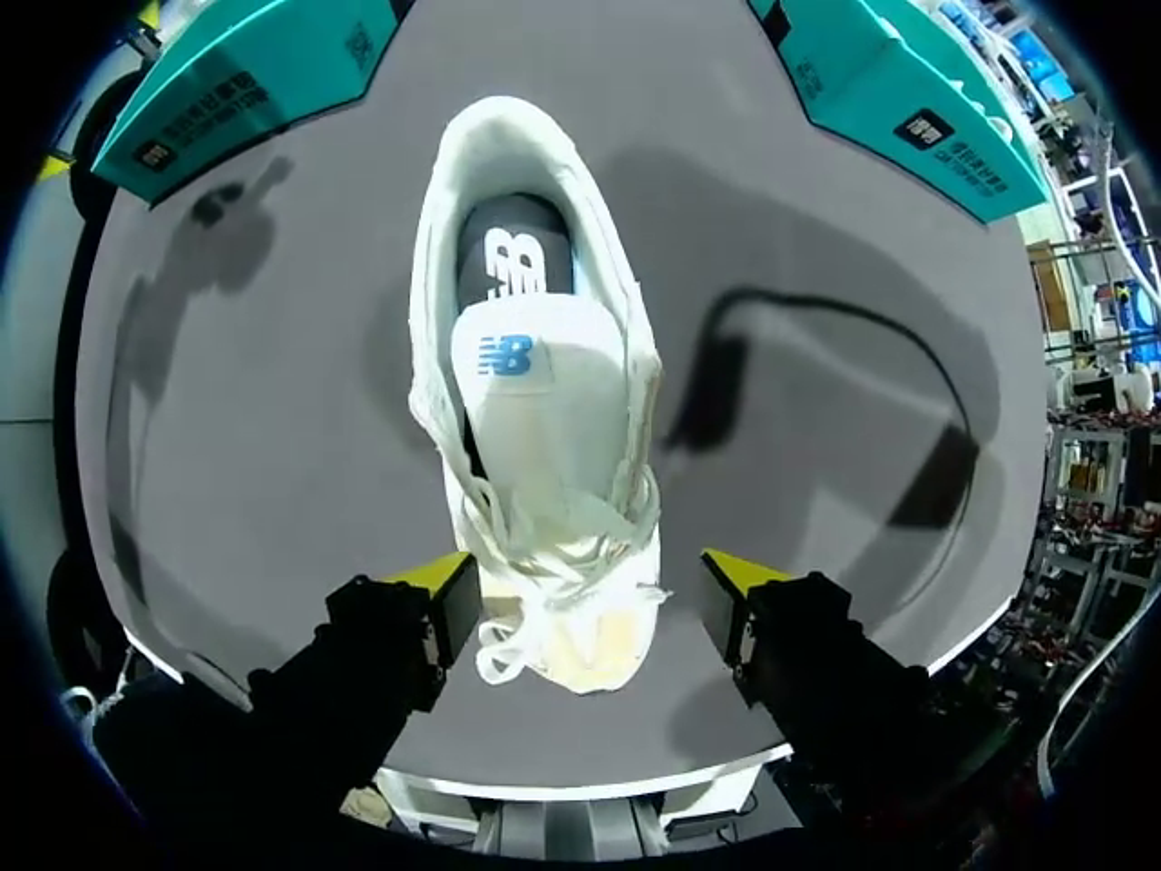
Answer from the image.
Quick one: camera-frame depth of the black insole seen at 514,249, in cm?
roughly 14.1 cm
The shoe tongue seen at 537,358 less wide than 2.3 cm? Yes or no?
no
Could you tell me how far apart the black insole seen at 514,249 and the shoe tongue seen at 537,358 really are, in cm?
roughly 5.8 cm
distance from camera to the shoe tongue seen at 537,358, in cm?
roughly 11.4 cm
